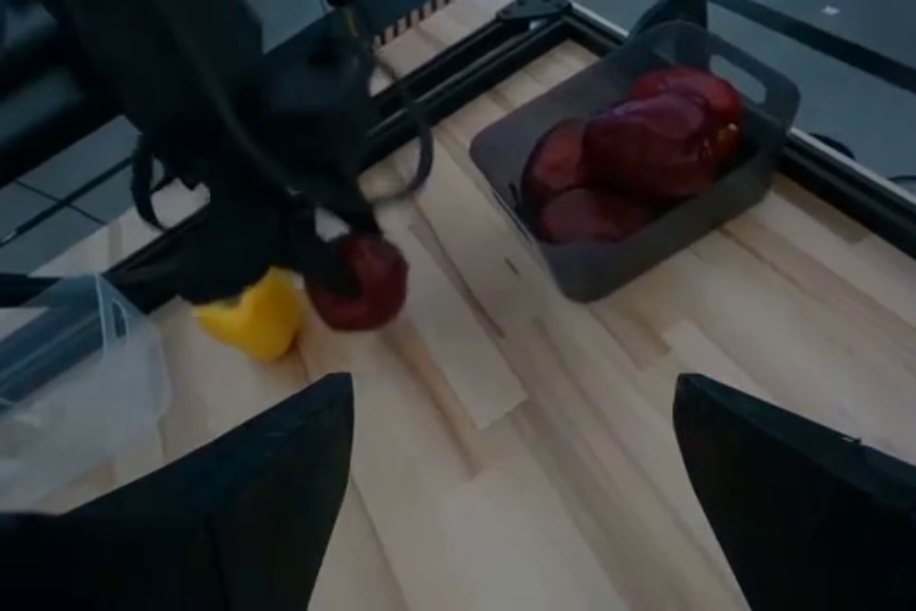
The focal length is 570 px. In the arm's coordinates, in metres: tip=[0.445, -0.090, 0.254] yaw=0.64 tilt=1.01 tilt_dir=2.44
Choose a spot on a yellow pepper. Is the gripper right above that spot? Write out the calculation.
Yellow pepper: pixel (253, 314)
Spot straight below the gripper: (646, 588)
Gap right in the picture ≈ -0.251 m
Gap up in the picture ≈ 0.189 m
Picture right, in the arm's axes = (cos(yaw), sin(yaw)) = (cos(0.64), sin(0.64)) = (0.802, 0.597)
Picture up, in the arm's axes = (-sin(yaw), cos(yaw)) = (-0.597, 0.802)
Move = gap right × picture right + gap up × picture up = -0.251 × (0.802, 0.597) + 0.189 × (-0.597, 0.802) = (-0.314, 0.002) m
Goal = tip + move = (0.445, -0.090) + (-0.314, 0.002) = (0.131, -0.088) m
Distance to move = √((-0.314)² + 0.002²) = 0.314 m
Lined up (within 0.02 m)? 0.314 ≥ 0.02, so no
